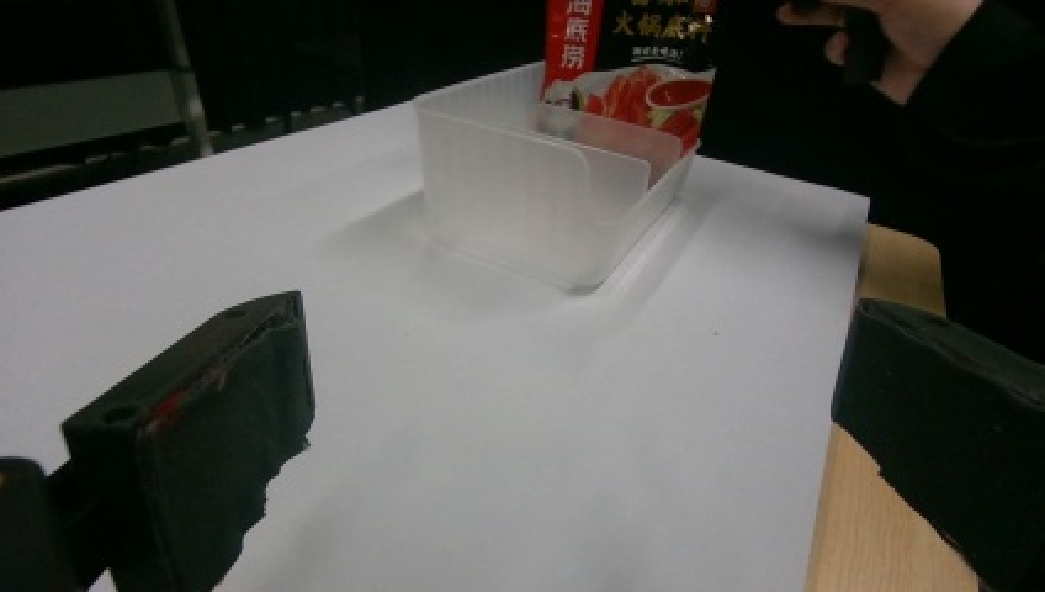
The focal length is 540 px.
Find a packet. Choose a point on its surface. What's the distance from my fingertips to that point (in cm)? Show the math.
Where the fingertips would meet: at (568, 332), depth ~ 11.4 cm
Packet: at (629, 67), depth ~ 43.4 cm
Forward = object depth - fingertip depth = 43.4 - 11.4 = 32.0 cm
Right of the fingertips ~ 7.7 cm
Down from the fingertips ~ -19.3 cm
Total distance = sqrt(forward**2 + right**2 + down**2) = sqrt(32.0**2 + 7.7**2 + (-19.3)**2) = 38.2 cm
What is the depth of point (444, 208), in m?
0.349
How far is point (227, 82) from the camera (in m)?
2.203
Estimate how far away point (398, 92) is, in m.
1.634
